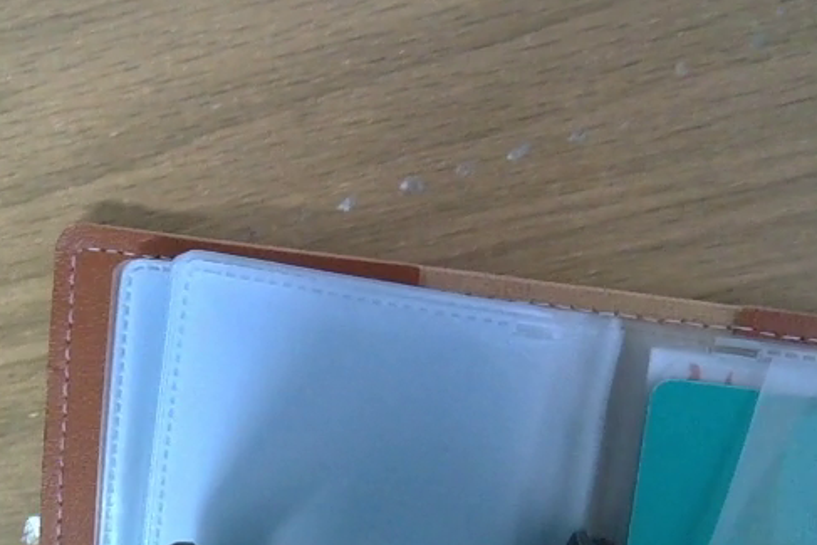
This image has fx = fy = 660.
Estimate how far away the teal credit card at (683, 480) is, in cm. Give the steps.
Real size ≈ 1.3 cm
Endpoints: (639, 467), (727, 494)
Size in pixels = √((727 - 639)² + (494 - 467)²) = 92 px
Depth = focal length · real size / size in pixels = 660 · 1.3 / 92 = 9.3 cm
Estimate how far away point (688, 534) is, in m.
0.093
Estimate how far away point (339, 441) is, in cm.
9.7
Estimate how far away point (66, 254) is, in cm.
10.6
